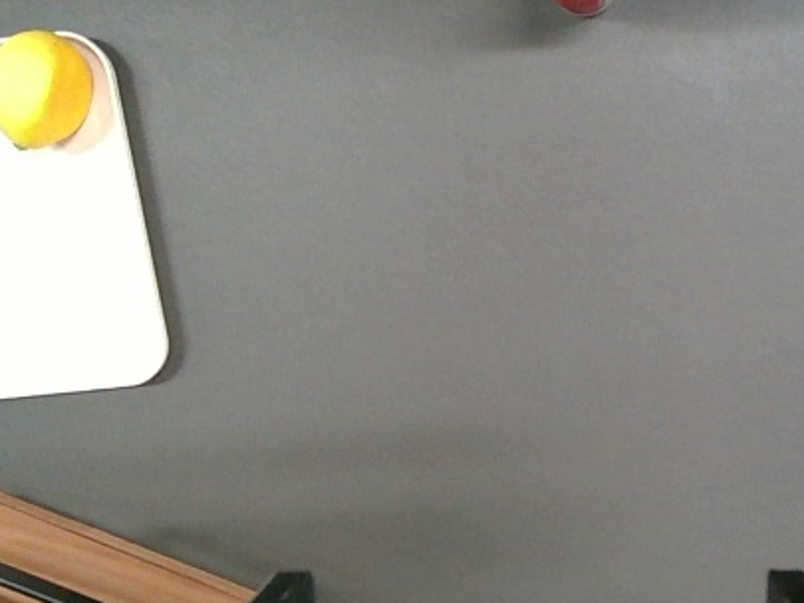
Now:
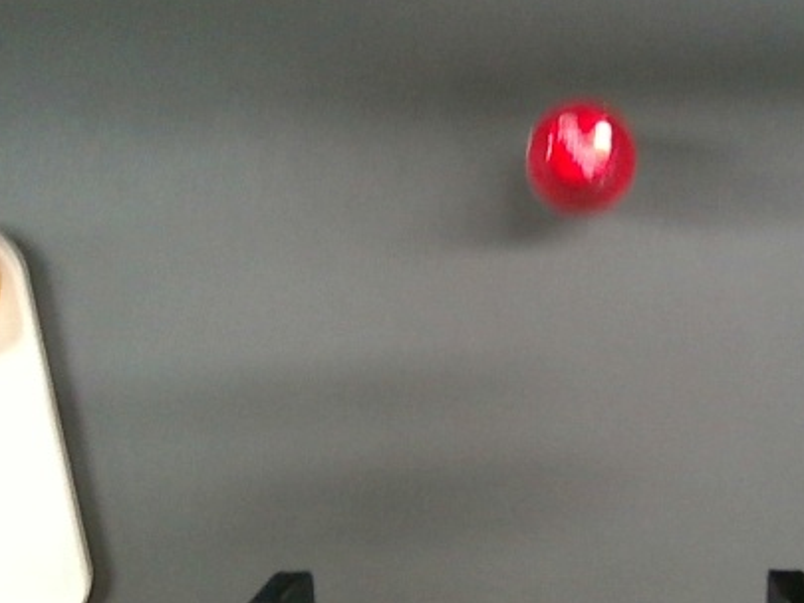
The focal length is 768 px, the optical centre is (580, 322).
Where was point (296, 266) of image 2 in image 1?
[342, 66]
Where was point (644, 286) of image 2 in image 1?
[638, 80]
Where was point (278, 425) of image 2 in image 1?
[326, 206]
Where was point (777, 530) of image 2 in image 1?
[756, 301]
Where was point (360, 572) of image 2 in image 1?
[395, 337]
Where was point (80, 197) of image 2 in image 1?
[160, 7]
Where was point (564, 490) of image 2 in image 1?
[571, 264]
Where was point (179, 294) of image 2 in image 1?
[243, 91]
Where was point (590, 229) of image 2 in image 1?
[592, 29]
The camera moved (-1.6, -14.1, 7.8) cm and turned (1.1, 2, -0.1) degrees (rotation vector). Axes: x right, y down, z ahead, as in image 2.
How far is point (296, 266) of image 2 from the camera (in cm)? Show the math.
Same point in image 1: (342, 66)
Lens distortion: small
Corrected for the turn = (342, 66) rotated by (-1.1, -2, 0.1) degrees = (314, 79)
Shift in y = 79 − 266 = -187 px
Pixels from centre = 79 − 322 = -243 px
Depth = (focal length × move down − pixels from centre × move ahead) ÷ shift = (768 × (-14.1) − (-243) × 7.8) ÷ (-187) = (-10828.8 − (-1895.4)) ÷ (-187) = -8933.4 ÷ (-187) = 47.8 cm
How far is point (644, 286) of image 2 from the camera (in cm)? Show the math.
Same point in image 1: (638, 80)
Lens distortion: small
Corrected for the turn = (638, 80) rotated by (-1.1, -2, 0.1) degrees = (611, 97)
Shift in y = 97 − 286 = -189 px
Pixels from centre = 97 − 322 = -225 px
Depth = (focal length × move down − pixels from centre × move ahead) ÷ shift = (768 × (-14.1) − (-225) × 7.8) ÷ (-189) = (-10828.8 − (-1755)) ÷ (-189) = -9073.8 ÷ (-189) = 48.0 cm
